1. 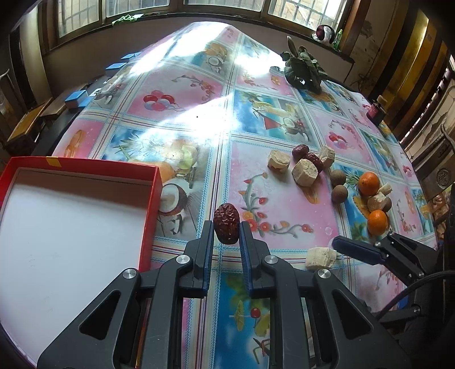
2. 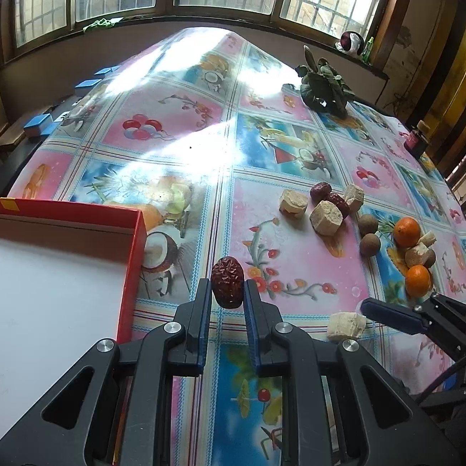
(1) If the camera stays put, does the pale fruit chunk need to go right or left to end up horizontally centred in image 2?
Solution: Left.
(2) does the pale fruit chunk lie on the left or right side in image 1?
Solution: Right.
